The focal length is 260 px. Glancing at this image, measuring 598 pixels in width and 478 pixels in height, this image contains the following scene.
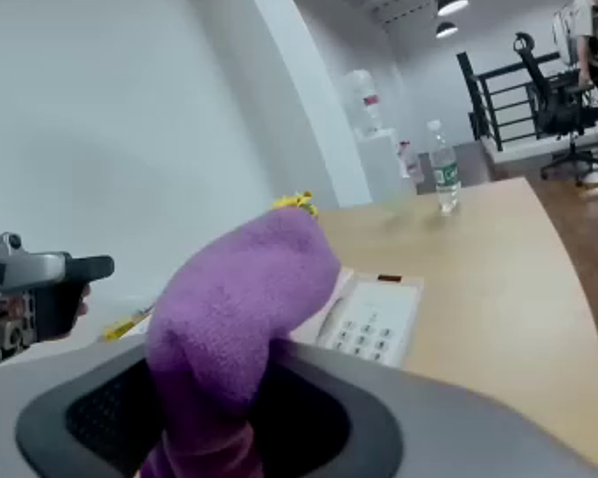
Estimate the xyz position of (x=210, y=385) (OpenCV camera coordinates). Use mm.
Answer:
(-25, 47, 76)

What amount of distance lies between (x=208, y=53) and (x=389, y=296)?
1.301 m

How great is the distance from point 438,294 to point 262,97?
122.0cm

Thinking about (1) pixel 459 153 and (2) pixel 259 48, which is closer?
(2) pixel 259 48

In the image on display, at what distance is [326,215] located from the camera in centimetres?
100.6

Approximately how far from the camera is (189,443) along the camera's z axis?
0.085 meters

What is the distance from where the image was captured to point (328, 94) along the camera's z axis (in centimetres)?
149.2

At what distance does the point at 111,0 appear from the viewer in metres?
0.638

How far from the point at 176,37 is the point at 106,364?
1352mm

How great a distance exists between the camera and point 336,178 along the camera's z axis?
142.4cm

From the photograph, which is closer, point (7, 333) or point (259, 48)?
point (7, 333)

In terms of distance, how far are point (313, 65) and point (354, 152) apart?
58.9 cm

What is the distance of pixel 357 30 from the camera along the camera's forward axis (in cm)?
357.4

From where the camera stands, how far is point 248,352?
81 mm

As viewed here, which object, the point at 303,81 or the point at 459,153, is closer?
the point at 303,81

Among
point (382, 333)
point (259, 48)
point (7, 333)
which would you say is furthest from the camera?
point (259, 48)

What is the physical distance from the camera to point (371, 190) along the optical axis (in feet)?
6.515

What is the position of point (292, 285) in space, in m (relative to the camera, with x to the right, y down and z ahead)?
(-0.002, 0.017, 0.099)

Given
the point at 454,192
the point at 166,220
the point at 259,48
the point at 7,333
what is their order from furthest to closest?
the point at 259,48 → the point at 166,220 → the point at 454,192 → the point at 7,333

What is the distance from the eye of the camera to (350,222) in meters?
0.877

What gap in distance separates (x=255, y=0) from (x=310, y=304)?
149.3cm

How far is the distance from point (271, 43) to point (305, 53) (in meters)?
0.306

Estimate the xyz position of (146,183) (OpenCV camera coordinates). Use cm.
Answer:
(-51.1, -18.7, 78.8)
